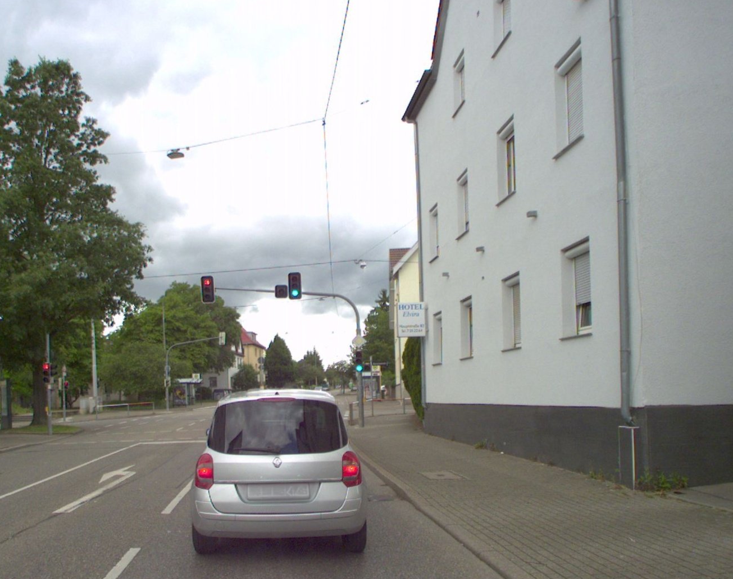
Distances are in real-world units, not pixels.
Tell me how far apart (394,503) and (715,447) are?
410 cm

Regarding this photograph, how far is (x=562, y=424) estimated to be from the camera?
30.5ft

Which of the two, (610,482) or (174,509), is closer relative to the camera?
(174,509)

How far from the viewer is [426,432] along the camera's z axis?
1667cm

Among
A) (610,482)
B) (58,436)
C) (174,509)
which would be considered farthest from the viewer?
(58,436)

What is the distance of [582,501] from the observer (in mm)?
6741

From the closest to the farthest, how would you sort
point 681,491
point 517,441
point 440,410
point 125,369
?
point 681,491 → point 517,441 → point 440,410 → point 125,369

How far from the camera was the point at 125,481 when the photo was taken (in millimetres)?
8690

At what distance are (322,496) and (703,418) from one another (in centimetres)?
553

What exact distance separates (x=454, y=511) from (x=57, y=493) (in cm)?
617

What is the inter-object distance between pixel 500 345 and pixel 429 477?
3973 millimetres

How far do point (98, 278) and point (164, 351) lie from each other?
2796 cm

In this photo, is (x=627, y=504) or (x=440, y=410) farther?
(x=440, y=410)

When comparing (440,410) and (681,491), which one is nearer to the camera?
(681,491)

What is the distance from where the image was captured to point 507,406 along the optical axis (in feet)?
36.8

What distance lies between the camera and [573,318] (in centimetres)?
958

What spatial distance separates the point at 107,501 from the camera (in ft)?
22.7

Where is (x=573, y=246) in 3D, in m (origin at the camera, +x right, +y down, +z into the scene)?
(3.16, -0.59, 9.58)

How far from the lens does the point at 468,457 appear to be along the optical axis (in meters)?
10.7

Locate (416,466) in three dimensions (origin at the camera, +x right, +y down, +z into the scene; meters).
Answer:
(0.88, 3.18, 9.85)

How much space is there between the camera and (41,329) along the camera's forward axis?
81.6 ft

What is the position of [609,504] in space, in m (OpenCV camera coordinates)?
(2.75, 2.47, 6.50)

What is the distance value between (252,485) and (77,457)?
10.7 metres
